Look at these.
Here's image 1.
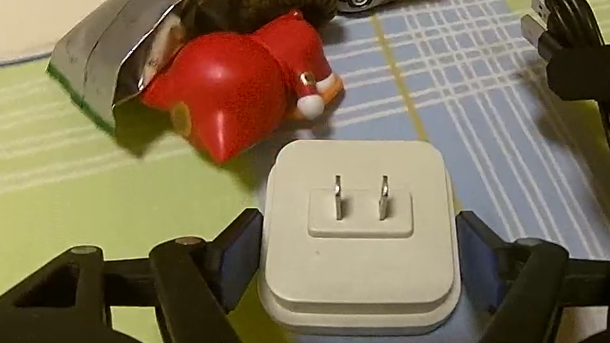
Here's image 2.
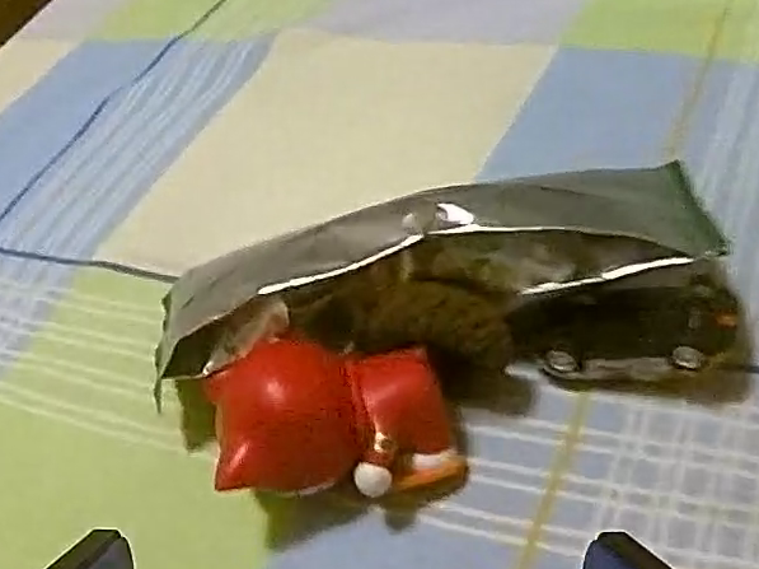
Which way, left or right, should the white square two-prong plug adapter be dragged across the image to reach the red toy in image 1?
left

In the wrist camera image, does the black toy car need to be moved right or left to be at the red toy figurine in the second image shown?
left

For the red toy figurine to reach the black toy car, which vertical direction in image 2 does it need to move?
up

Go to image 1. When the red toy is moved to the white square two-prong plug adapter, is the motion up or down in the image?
down

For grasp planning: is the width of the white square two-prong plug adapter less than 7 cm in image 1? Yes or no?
yes

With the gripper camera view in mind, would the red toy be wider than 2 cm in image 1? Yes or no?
yes

